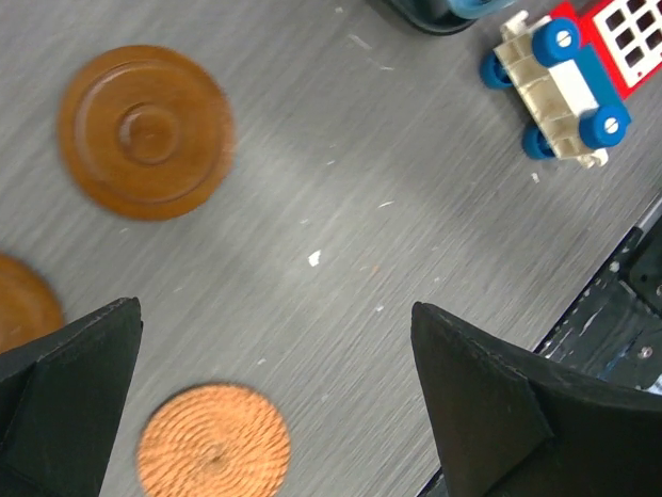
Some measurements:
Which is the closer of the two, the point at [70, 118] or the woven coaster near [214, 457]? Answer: the point at [70, 118]
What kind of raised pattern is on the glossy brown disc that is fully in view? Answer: Concentric circles
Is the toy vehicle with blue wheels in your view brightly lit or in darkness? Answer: Bright
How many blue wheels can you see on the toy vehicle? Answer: You can see four blue wheels on the toy vehicle.
